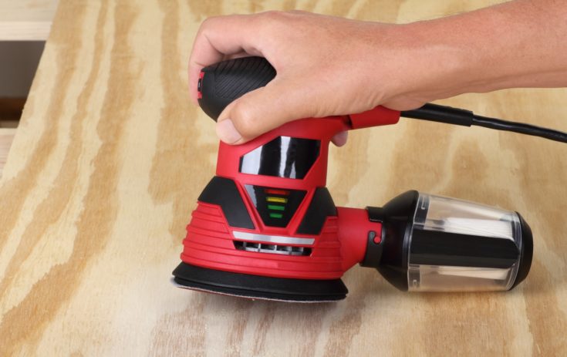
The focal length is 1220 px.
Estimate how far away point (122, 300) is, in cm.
92.0
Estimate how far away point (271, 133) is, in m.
0.853
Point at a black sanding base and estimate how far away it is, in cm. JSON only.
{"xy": [258, 285], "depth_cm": 85.3}
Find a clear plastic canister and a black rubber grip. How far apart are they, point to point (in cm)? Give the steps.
Clear plastic canister: at (464, 247), depth ≈ 88.7 cm
Black rubber grip: at (231, 82), depth ≈ 85.7 cm
Offset across the image ≈ 20.6 cm
Depth offset = 88.7 - 85.7 = 3.0 cm
Total distance = √(offset across the image² + depth offset²) = √(20.6² + 3.0²) = 20.8 cm
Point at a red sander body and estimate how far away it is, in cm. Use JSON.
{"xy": [327, 239], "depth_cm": 87.6}
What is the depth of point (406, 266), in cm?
89.2
